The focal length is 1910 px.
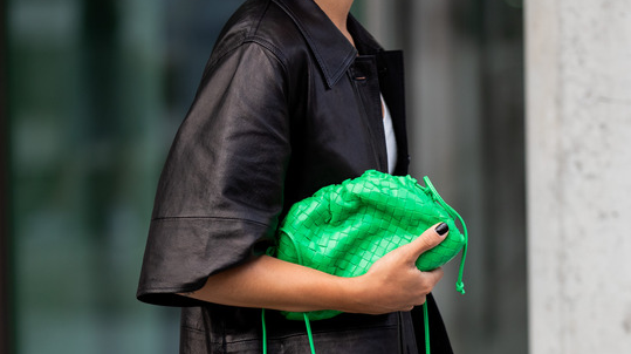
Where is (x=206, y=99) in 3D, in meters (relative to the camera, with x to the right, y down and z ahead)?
(-0.19, -0.14, 3.38)

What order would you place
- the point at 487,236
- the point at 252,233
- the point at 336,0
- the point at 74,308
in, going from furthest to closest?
the point at 74,308 > the point at 487,236 > the point at 336,0 > the point at 252,233

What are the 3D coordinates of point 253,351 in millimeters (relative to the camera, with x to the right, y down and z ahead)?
(-112, 314, 3445)

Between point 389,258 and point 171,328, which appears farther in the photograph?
point 171,328

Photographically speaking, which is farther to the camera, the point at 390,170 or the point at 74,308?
the point at 74,308

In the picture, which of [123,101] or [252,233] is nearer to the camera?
[252,233]

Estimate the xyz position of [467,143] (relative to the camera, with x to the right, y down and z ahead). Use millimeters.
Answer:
(701, -154, 8785)

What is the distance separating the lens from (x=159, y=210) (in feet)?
11.0

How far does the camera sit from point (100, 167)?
1013 cm

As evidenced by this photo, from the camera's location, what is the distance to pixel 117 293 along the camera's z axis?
10.2 m

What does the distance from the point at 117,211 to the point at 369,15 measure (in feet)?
6.75

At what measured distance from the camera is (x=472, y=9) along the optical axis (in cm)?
869

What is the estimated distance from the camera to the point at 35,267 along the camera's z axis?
10.3 metres

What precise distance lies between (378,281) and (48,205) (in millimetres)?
7147

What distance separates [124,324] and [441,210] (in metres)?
6.99

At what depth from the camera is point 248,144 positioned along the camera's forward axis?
3.22 metres

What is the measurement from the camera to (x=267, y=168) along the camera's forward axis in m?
3.24

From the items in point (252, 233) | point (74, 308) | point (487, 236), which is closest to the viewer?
point (252, 233)

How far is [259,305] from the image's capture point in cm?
333

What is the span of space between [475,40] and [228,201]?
18.4ft

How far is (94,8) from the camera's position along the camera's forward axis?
396 inches

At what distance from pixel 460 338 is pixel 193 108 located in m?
5.62

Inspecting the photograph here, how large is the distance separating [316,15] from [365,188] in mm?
523
